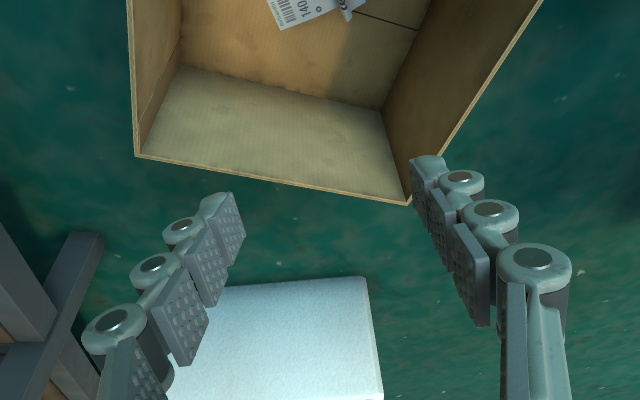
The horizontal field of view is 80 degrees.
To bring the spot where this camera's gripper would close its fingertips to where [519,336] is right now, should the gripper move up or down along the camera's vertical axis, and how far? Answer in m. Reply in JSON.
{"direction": "down", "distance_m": 0.018}

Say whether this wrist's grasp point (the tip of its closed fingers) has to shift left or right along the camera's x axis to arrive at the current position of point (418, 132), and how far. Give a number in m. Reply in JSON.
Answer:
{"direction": "right", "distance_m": 0.087}

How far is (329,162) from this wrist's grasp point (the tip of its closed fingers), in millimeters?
204

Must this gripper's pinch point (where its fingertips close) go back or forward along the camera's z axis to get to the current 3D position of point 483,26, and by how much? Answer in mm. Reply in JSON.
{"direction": "forward", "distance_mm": 122}

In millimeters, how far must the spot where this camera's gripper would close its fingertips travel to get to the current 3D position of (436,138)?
193

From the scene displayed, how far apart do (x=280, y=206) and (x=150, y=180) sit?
0.18 m

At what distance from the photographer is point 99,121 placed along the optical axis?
0.44 meters

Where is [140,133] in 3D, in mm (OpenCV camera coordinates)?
(-131, -49, 279)

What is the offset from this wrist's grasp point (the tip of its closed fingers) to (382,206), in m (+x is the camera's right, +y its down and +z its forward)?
(0.091, 0.003, 0.415)

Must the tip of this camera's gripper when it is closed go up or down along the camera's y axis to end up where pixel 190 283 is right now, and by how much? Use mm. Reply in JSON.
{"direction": "down", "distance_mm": 19}

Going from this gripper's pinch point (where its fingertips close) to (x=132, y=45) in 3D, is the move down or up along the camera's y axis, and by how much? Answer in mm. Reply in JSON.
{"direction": "up", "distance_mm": 99}

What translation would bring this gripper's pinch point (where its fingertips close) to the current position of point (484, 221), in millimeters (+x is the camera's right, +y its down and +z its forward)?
(43, 0, -47)

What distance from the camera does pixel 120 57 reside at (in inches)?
15.21

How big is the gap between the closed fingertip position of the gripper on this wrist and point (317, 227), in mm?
443

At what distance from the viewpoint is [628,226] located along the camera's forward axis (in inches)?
24.79

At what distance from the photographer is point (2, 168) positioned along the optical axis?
47.9 cm

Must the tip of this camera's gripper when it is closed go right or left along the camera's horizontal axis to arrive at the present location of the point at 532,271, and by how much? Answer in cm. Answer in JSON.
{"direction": "right", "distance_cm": 4.4}

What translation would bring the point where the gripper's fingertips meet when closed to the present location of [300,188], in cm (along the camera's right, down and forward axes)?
(-2.8, -2.2, 38.0)

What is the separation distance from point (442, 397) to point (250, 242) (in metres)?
0.97

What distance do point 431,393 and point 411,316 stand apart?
1.746ft
